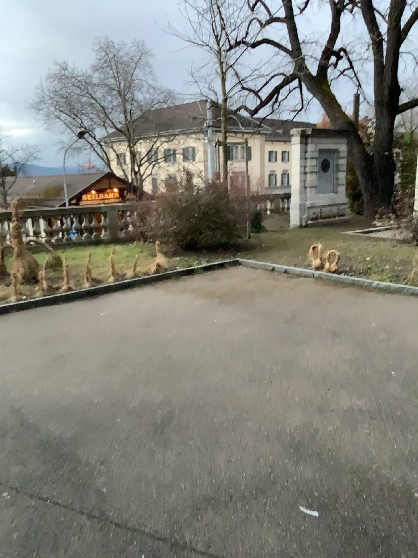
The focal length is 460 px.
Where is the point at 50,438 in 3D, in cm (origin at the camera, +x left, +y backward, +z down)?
(96, -282, 101)

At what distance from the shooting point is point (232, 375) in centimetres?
365

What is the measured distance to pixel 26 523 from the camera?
2.12 m

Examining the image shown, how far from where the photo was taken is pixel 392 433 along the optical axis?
2.73 metres

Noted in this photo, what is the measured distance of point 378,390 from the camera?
3.28 m

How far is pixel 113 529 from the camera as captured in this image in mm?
2059

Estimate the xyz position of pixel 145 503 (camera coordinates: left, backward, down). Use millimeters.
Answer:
(298, -2221, 1104)

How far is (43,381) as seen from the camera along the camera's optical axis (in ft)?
12.0

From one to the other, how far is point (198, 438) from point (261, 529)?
805mm

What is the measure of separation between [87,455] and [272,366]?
169 cm

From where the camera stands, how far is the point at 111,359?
13.3 feet

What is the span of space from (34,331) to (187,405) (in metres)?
2.42

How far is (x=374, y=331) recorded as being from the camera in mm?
4457

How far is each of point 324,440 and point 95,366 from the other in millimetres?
2038

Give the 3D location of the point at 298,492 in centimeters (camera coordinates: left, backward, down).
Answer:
(-44, -227, 107)

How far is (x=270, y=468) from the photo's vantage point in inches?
96.6
